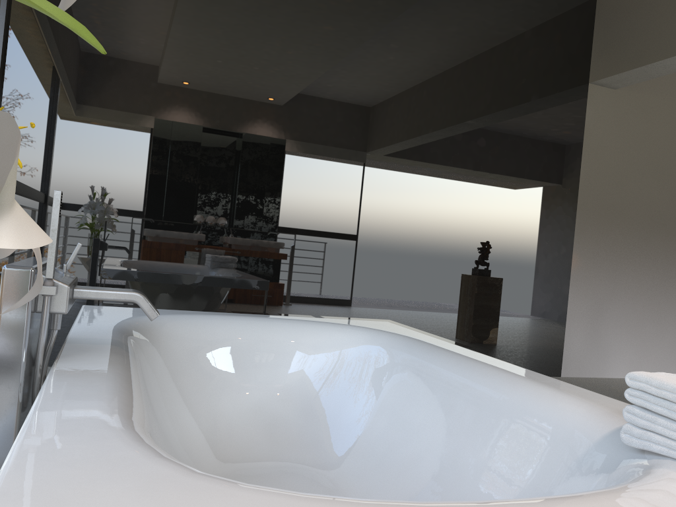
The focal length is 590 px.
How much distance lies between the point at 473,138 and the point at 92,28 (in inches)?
102

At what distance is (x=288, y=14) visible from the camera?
3.74 metres

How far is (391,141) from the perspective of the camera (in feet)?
13.2

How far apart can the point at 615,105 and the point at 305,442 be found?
12.8ft

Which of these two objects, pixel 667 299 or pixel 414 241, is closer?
pixel 414 241

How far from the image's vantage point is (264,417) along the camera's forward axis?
2237 millimetres

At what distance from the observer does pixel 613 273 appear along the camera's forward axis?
4735 mm

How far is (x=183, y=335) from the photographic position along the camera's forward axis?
2185 mm

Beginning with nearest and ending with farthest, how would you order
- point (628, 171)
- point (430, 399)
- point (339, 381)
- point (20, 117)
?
point (430, 399) < point (339, 381) < point (20, 117) < point (628, 171)

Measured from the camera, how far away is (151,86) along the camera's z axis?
346 centimetres

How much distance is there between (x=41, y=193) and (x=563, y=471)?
3.03 meters

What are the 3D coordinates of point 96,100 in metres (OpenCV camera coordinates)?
(-1.38, -0.84, 3.36)

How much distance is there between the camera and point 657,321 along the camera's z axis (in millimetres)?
4915

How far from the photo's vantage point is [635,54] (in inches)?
165

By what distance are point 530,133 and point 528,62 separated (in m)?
0.53

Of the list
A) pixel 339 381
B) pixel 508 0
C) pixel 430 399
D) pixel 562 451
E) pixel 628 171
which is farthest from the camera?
pixel 628 171

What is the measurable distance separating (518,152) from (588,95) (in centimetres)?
81

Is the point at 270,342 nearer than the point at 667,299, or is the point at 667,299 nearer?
the point at 270,342

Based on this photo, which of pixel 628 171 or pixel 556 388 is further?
pixel 628 171

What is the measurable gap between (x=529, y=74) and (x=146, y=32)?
274 cm

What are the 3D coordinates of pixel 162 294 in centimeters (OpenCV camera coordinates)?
(-106, 28, 351)

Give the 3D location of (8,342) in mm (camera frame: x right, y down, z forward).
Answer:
(-674, 193, 1197)

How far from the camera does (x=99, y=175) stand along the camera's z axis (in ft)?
11.1
